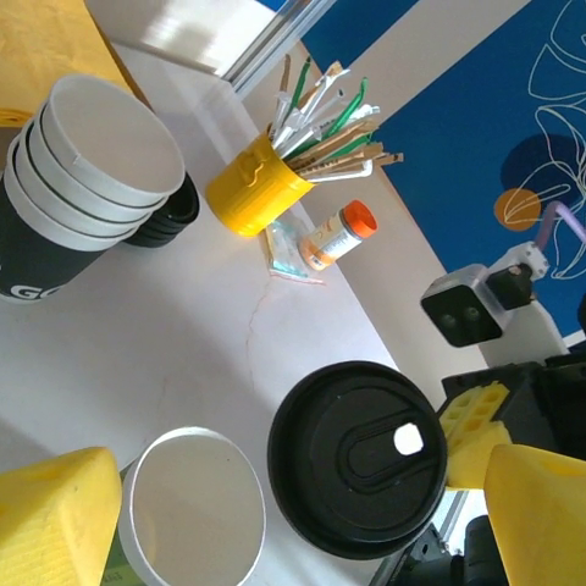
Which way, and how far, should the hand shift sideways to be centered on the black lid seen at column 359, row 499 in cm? 2.6 centimetres to the right
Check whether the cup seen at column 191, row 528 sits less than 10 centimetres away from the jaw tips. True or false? false
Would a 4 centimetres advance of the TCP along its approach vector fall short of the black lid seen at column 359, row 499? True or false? true
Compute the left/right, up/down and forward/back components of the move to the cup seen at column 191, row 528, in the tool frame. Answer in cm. 6.8 centimetres to the left, 19.6 centimetres down and 14.0 centimetres forward
